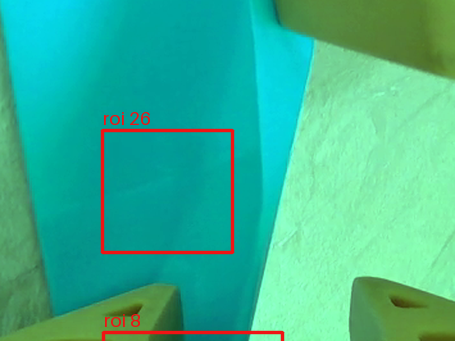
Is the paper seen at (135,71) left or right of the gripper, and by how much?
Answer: It's 2.5 centimeters left.
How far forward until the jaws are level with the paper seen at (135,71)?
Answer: 2.5 centimeters in the pointing direction.
